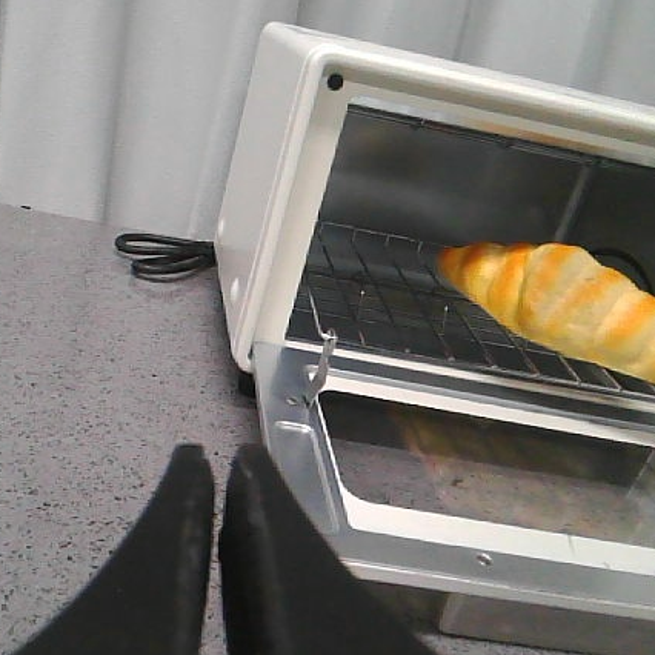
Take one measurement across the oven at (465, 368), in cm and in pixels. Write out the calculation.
Real span ≈ 25.7 cm
Edges: (465, 66), (465, 634)
Span in pixels = 634 − 66 = 568 px
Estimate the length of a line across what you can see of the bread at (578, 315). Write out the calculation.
Real span ≈ 5.3 cm
Edges: (562, 352), (601, 265)
Span in pixels = √((601 − 562)² + (352 − 265)²) = 95 px
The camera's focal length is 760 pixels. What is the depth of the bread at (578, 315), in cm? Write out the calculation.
Depth = focal length × real span / span in pixels = 760 × 5.3 / 95 = 42.4 cm
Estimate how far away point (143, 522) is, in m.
0.087
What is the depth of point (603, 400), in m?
0.454
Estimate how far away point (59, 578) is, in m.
0.294
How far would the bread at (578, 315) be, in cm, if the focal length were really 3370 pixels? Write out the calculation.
Depth = focal length × real span / span in pixels = 3370 × 5.3 / 95 = 188.0 cm
